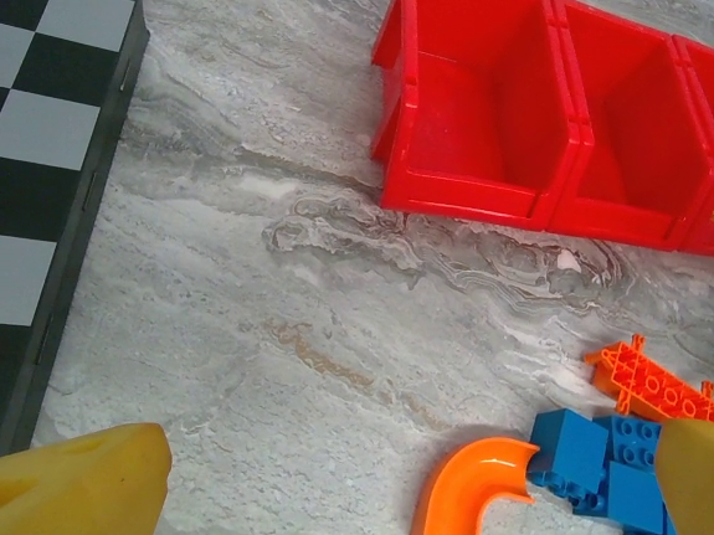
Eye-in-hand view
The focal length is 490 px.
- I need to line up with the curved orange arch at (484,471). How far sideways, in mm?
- right by 44 mm
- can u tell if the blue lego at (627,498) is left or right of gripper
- right
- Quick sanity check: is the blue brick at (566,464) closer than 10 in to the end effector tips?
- yes
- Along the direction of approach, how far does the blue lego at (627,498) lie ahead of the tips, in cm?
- 12.7 cm
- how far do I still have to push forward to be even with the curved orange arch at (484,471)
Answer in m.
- 0.133 m
